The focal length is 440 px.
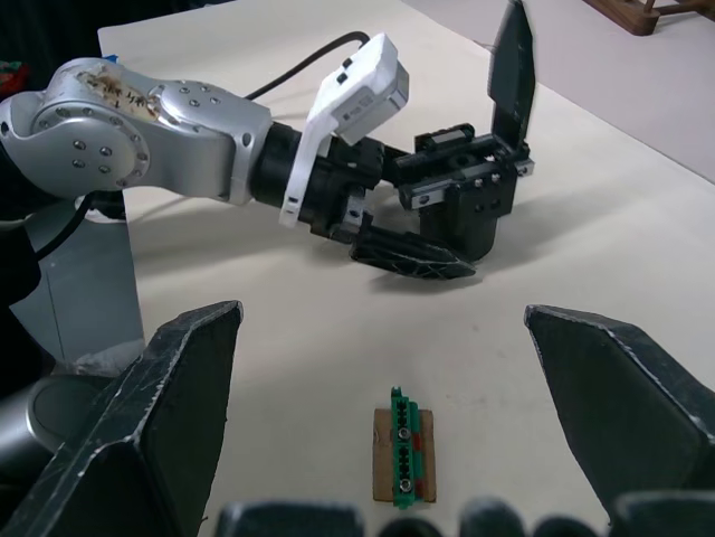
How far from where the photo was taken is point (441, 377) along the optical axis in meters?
0.22

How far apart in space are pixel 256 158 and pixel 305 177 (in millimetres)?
32

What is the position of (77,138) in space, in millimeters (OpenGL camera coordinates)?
(-142, 66, -221)

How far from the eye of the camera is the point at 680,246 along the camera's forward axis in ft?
0.88

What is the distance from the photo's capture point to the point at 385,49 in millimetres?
211

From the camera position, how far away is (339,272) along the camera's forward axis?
27.6 centimetres

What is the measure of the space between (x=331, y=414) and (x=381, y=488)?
4.2 cm

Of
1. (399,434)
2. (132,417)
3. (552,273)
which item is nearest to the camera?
(132,417)

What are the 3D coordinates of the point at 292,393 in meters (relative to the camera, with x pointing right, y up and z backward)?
(-0.034, -0.063, -0.224)

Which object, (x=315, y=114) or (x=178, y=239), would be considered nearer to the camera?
(x=315, y=114)

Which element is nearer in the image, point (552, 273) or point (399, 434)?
point (399, 434)

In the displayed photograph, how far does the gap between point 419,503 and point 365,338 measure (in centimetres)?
8.6

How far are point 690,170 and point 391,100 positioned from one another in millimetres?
252

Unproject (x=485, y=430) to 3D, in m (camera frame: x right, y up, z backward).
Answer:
(0.059, -0.075, -0.204)

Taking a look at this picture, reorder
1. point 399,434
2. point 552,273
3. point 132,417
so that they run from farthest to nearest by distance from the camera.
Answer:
point 552,273 > point 399,434 > point 132,417

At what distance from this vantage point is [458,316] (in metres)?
0.25

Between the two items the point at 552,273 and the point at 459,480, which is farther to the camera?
the point at 552,273

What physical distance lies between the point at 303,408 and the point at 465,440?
0.08 metres

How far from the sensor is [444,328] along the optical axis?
0.24 m

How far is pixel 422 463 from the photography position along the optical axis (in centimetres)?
19.1

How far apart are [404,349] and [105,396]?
0.612 ft

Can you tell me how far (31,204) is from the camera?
0.821 ft

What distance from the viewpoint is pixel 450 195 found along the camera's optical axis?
0.24 metres
